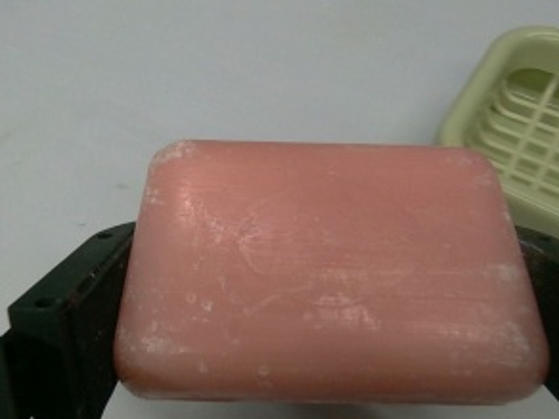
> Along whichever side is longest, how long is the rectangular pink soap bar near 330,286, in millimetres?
Around 71 millimetres long.
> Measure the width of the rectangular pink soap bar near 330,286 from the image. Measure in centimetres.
Just about 4.9 centimetres.
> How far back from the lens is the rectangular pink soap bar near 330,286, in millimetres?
About 71 millimetres from the camera.
